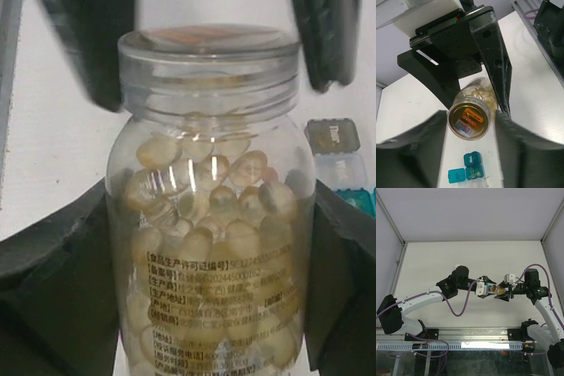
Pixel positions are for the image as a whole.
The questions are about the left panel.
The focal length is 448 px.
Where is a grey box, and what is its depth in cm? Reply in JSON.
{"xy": [331, 133], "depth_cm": 34.6}
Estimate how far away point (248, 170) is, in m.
0.088
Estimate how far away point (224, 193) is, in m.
0.088
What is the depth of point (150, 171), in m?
0.091
